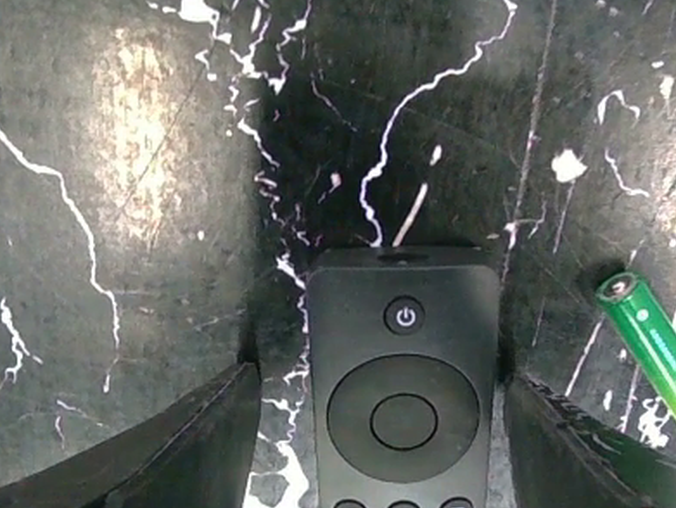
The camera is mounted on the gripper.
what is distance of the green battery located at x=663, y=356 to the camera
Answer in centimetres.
13.6

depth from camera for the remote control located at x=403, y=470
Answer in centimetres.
14.3

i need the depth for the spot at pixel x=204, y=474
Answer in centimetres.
10.7

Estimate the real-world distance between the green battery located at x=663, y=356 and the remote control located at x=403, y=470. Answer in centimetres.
6.0

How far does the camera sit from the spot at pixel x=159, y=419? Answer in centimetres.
10.9

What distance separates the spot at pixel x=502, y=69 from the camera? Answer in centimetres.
12.7

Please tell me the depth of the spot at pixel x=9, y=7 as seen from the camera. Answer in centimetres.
12.7

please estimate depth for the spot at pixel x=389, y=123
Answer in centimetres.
13.1

